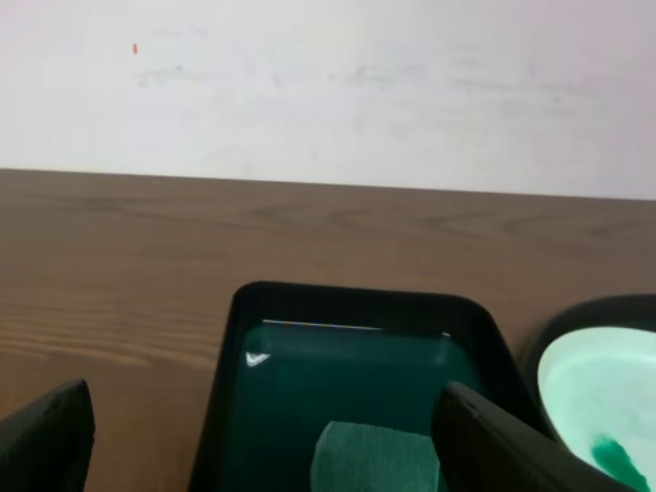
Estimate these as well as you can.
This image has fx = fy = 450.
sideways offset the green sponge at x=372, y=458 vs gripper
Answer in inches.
right by 2.2 inches
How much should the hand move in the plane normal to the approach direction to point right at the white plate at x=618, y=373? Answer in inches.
right by 9.8 inches, down by 5.7 inches
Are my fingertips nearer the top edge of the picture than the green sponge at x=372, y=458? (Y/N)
Y
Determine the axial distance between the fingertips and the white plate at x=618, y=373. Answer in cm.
approx. 16.9 centimeters
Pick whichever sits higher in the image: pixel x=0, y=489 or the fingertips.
the fingertips
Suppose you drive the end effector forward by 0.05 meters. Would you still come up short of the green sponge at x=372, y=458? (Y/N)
Y
